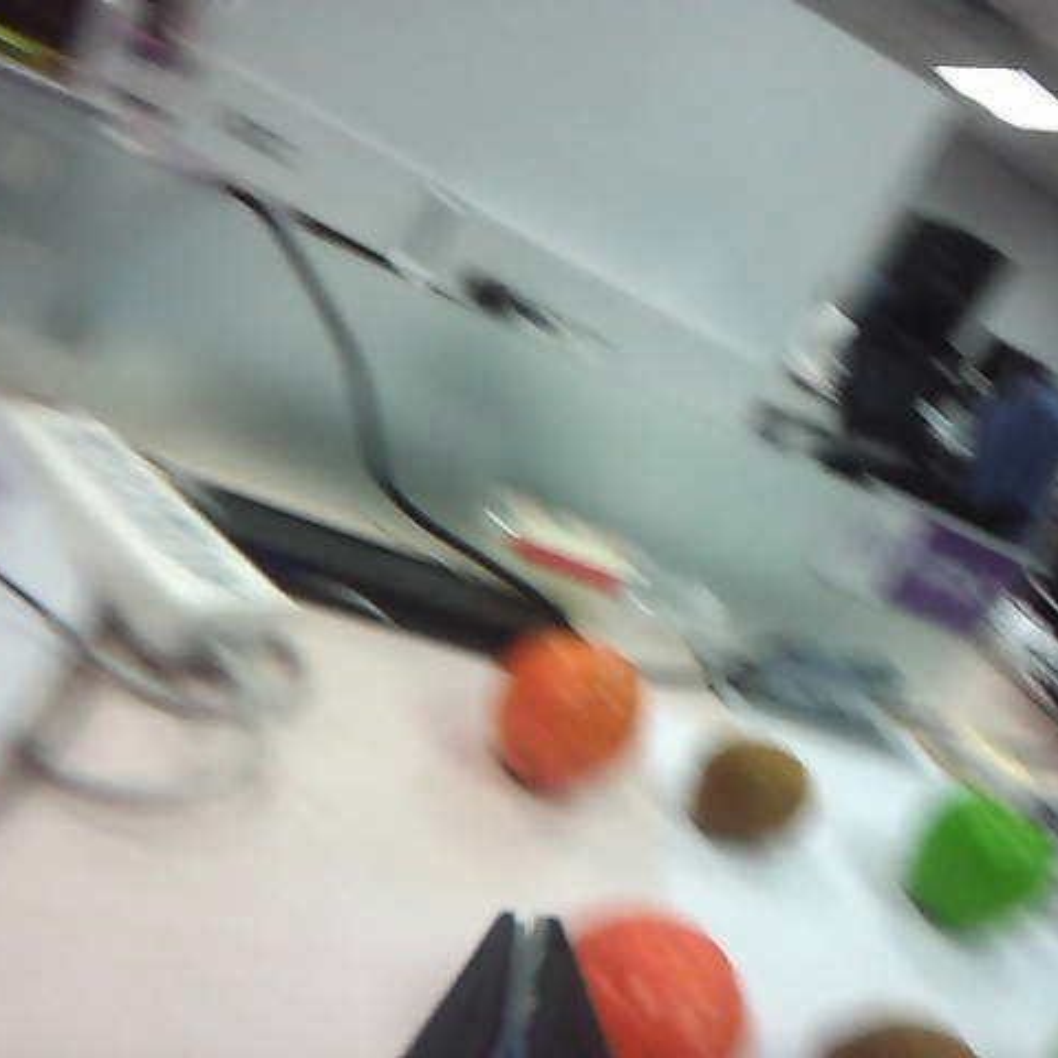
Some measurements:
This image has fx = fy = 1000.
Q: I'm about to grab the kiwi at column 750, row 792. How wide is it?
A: about 5.5 cm
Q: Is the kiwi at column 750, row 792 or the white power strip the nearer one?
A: the white power strip
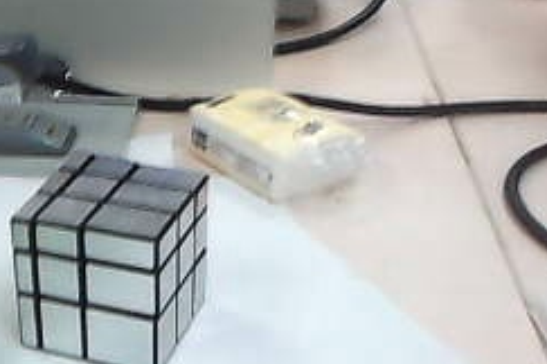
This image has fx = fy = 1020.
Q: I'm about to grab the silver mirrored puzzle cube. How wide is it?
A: about 7.5 cm
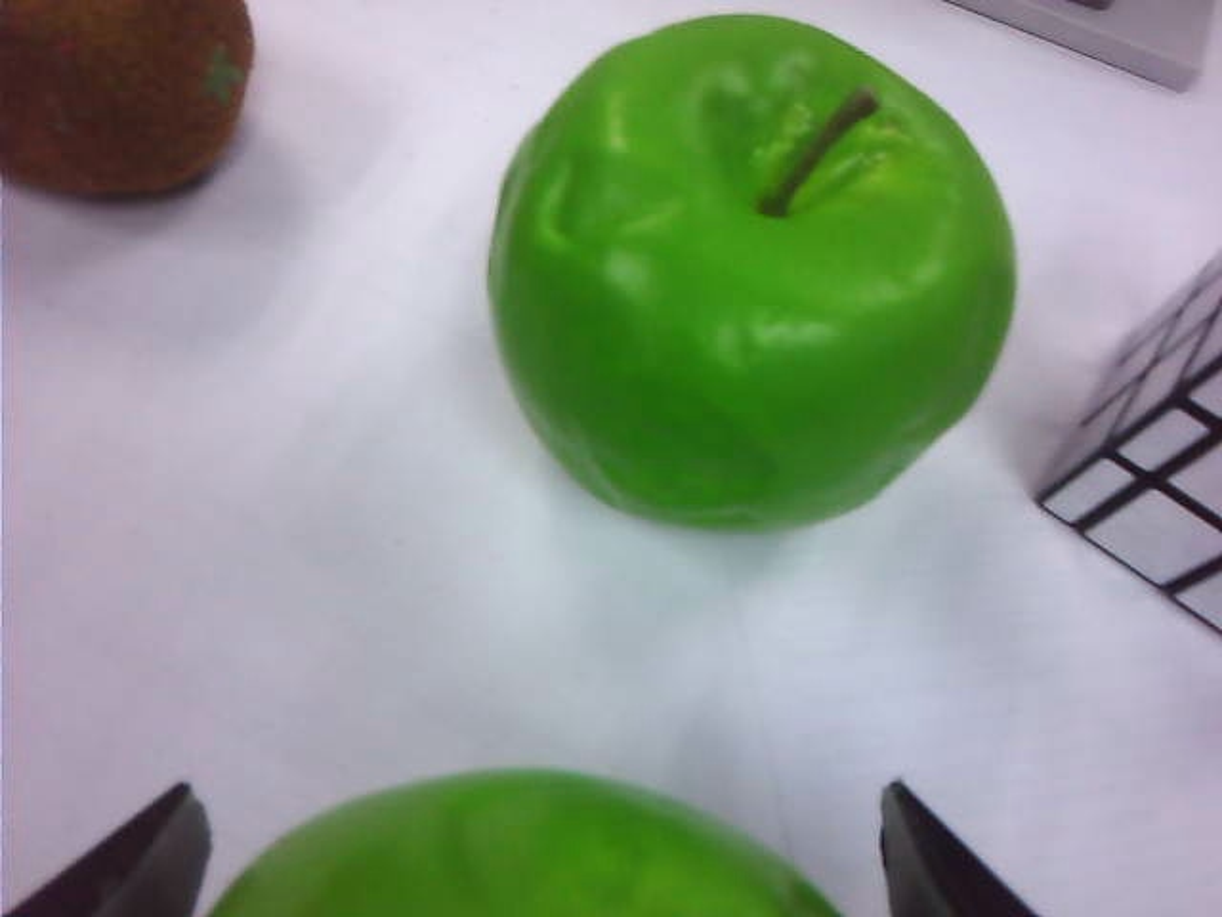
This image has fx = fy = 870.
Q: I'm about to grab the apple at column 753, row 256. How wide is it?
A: about 7.7 cm
